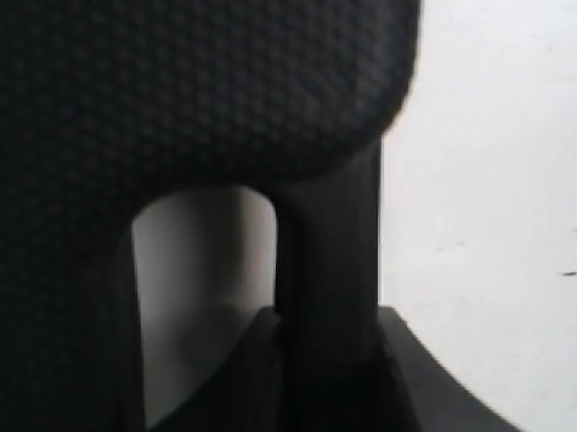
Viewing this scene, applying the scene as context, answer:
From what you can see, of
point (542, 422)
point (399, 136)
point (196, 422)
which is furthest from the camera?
point (542, 422)

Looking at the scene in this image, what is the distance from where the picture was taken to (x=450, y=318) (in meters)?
0.14

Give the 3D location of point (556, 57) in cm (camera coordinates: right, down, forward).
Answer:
(5.7, -3.4, 12.5)

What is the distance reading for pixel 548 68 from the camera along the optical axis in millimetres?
125

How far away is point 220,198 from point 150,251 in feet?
0.06

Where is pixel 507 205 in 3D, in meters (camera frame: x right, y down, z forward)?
(0.049, -0.002, 0.132)

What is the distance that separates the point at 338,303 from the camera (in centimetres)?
9.7

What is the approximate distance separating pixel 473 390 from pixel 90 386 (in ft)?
0.34

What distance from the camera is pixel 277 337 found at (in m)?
0.10

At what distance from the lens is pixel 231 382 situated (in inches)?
3.38

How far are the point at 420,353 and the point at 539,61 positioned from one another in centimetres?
7.0

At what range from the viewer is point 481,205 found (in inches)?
5.17

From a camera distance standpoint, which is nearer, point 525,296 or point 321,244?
point 321,244

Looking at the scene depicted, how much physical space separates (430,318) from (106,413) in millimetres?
83

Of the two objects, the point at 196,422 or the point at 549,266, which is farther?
the point at 549,266

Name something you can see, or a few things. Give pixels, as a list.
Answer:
- textured case [181,62]

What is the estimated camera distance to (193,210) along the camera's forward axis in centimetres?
12.0

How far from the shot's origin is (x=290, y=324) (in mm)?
100
